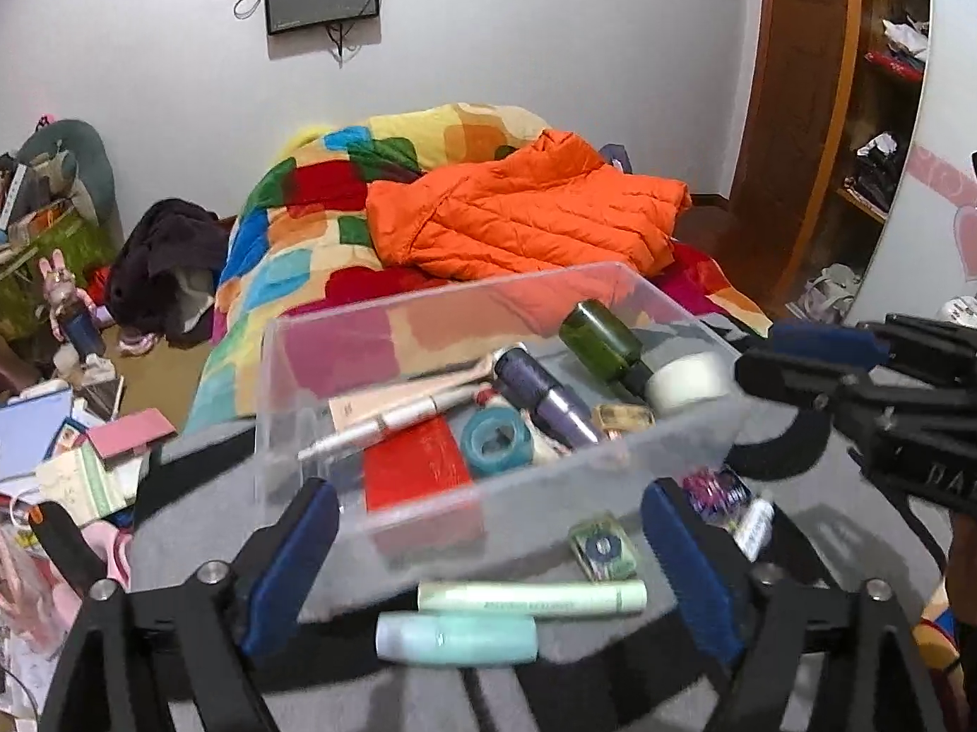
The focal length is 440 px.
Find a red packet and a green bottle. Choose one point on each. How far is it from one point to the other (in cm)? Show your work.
Red packet: at (417, 466), depth ≈ 22.5 cm
Green bottle: at (600, 339), depth ≈ 29.6 cm
Difference across the image ≈ 13.6 cm
Depth difference = 29.6 - 22.5 = 7.1 cm
Distance = sqrt(difference across the image^2 + depth difference^2) = sqrt(13.6^2 + 7.1^2) = 15.3 cm
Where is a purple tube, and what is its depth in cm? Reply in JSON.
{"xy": [547, 399], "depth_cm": 26.7}
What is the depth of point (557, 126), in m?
1.70
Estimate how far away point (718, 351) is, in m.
0.23
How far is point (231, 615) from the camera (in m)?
0.06
